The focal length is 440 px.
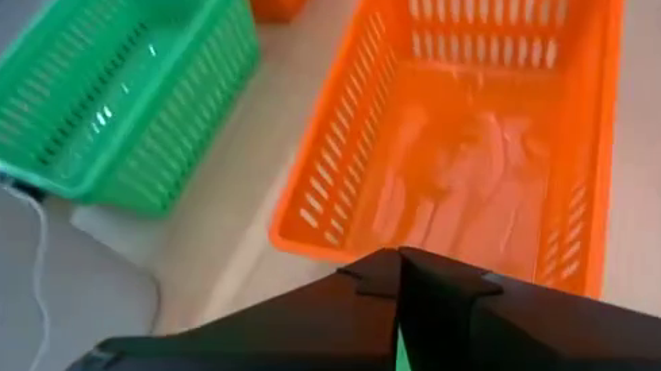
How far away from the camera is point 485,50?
0.251m

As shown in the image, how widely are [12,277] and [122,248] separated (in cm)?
6.0

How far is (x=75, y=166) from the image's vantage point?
0.969 feet

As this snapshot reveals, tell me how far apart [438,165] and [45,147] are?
246 mm

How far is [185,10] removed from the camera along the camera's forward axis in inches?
11.83

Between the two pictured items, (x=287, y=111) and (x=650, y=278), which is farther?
(x=287, y=111)

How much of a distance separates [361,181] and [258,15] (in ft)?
0.495

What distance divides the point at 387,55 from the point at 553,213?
12.9cm

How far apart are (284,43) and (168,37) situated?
0.089 meters

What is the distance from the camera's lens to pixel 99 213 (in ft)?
0.916

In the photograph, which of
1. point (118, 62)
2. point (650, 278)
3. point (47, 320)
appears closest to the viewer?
point (650, 278)

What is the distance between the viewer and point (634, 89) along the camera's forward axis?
0.743 feet

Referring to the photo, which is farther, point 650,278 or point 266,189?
point 266,189

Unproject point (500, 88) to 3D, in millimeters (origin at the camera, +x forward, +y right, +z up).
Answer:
(246, 98, 56)

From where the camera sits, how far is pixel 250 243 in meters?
0.240

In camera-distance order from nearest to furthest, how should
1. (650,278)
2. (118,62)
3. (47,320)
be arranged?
(650,278), (47,320), (118,62)

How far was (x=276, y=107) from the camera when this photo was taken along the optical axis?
0.921 ft

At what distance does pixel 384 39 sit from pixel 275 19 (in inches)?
3.81

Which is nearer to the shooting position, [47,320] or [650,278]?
[650,278]

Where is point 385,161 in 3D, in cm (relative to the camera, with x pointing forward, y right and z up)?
(24.4, 3.1, 1.4)

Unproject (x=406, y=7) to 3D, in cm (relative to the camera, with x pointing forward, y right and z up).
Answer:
(24.6, 4.3, 10.1)

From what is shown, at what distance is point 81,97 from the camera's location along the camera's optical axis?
0.301 meters

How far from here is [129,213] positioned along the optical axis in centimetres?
27.2
